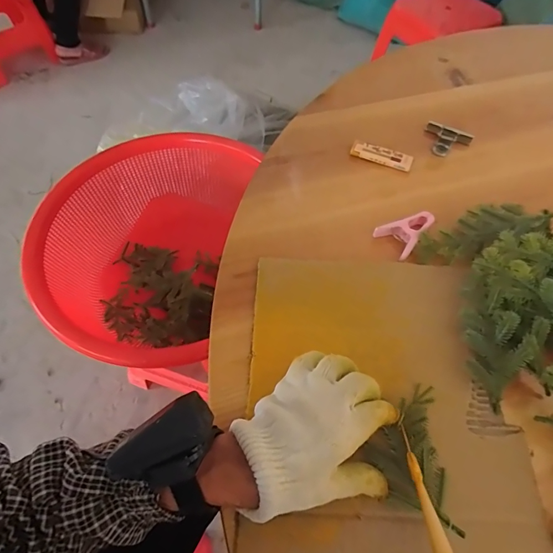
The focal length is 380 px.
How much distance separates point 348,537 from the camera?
0.935 ft

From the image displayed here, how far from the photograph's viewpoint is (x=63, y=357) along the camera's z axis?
1053mm

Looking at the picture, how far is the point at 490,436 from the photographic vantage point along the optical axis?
1.069 ft

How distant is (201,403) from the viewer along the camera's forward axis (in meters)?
0.260

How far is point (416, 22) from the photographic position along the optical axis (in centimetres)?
132.6

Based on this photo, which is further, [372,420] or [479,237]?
[479,237]

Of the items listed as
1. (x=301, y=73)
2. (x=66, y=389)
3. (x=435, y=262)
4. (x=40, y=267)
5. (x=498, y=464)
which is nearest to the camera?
(x=498, y=464)

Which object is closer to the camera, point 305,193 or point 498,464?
point 498,464

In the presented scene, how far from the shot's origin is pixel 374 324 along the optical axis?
0.376m

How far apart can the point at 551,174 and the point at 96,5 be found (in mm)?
2474

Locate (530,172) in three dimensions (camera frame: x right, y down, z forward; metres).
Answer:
(0.329, -0.136, 0.494)

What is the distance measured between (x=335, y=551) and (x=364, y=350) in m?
0.161

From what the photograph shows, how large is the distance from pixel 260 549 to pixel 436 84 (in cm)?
64.3

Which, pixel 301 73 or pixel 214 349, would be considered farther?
pixel 301 73

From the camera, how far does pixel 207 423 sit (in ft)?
0.831

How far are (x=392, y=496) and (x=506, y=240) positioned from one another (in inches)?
9.91

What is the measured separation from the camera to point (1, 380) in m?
1.028

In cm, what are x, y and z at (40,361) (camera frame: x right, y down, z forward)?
(-65.2, 23.3, 104.9)

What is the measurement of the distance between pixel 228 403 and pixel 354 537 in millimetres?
142

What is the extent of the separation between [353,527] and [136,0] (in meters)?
2.734

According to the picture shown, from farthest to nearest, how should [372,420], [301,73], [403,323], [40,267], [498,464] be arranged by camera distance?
1. [301,73]
2. [40,267]
3. [403,323]
4. [498,464]
5. [372,420]

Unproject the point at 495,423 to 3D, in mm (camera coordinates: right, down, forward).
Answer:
(191, 129, 333)

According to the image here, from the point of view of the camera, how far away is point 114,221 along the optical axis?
2.572 ft
